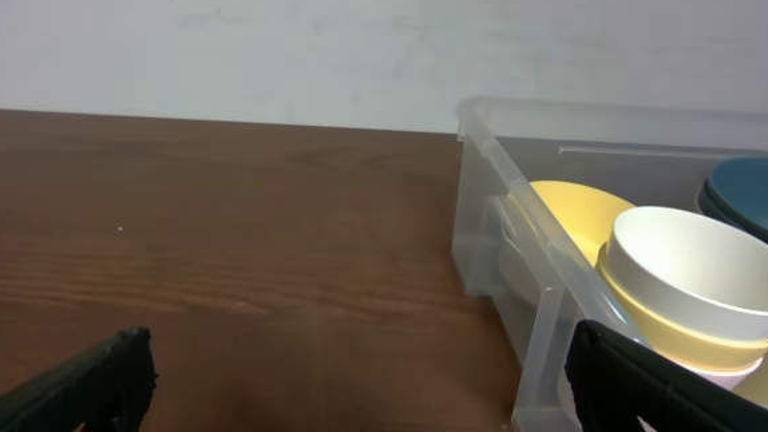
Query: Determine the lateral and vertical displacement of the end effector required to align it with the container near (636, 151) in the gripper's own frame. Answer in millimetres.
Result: 249 right; 62 down
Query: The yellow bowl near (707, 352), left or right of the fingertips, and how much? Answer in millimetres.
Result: 150 right
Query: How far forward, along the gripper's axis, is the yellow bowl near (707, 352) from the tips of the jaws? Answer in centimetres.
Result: 6.2
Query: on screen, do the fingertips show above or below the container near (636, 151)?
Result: below
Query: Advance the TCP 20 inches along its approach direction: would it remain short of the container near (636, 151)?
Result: nope
